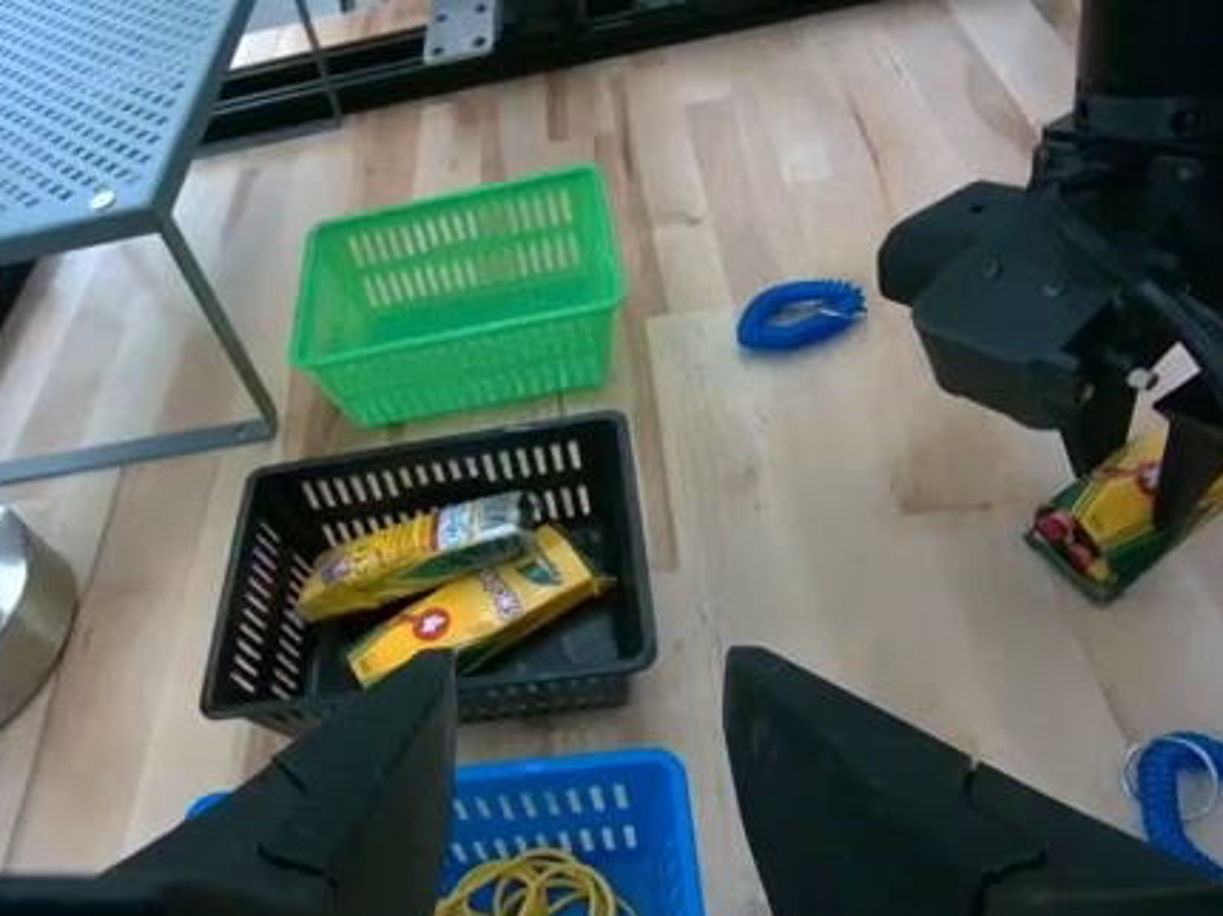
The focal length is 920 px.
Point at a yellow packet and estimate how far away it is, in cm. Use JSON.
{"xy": [493, 607], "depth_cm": 33.3}
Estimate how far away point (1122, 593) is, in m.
0.322
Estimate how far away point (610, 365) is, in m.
0.445
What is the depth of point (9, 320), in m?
0.591
